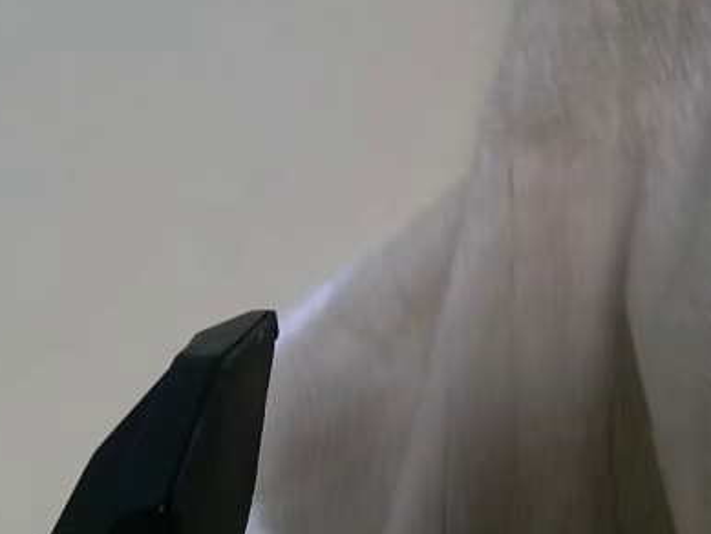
### Tell me which of pixel (510, 277) and pixel (21, 57) is more distant from the lens.
pixel (21, 57)

### Depth of pixel (622, 501) from the viewer (cm)?
about 16.2 cm

### How far off is pixel (178, 203) from whoever took this picture (cm)?
about 25.9 cm

### How far is pixel (31, 105) located from pixel (622, 501) (cm)?
about 27.6 cm

### If you stretched a string from pixel (510, 277) straight to pixel (21, 57), how long would it be (cm)?
about 25.5 cm

### Depth reading at pixel (189, 386) (cm)?
about 9.9 cm

